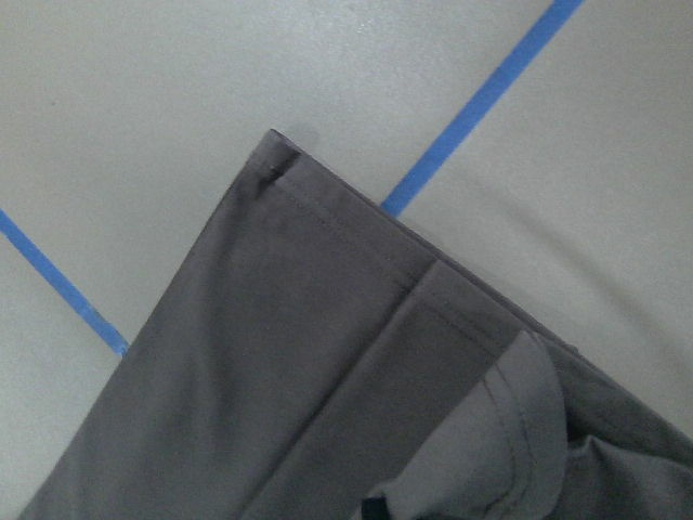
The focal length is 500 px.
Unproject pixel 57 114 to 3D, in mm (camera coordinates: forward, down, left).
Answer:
(283, -82, 165)

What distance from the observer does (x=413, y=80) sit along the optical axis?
234mm

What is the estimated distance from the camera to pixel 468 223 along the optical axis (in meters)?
0.229

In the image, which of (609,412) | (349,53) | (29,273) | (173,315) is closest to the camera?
(609,412)

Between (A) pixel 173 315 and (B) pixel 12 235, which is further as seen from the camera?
(B) pixel 12 235

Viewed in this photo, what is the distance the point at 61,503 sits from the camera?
0.283m

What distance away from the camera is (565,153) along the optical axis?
0.719ft

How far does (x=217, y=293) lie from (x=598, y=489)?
0.646 feet

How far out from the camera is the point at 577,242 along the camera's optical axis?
0.219 meters

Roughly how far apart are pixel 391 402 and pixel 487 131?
0.437ft

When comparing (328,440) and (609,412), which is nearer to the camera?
(609,412)

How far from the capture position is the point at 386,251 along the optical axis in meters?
0.237

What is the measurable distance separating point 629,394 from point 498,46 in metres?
0.162

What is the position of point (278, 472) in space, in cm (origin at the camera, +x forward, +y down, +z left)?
(25.2, 10.8, 3.5)

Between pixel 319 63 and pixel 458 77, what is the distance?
67 mm

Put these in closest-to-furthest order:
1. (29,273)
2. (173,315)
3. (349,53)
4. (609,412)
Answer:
1. (609,412)
2. (349,53)
3. (173,315)
4. (29,273)

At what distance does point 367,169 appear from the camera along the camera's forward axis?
24.0cm

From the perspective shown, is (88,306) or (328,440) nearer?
(328,440)

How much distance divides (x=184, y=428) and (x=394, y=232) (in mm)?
151

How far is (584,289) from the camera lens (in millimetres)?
218

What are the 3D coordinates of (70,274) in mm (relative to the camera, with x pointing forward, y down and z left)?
(281, 9, 156)

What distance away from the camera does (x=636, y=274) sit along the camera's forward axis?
0.213m

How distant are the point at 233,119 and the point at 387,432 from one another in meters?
0.173
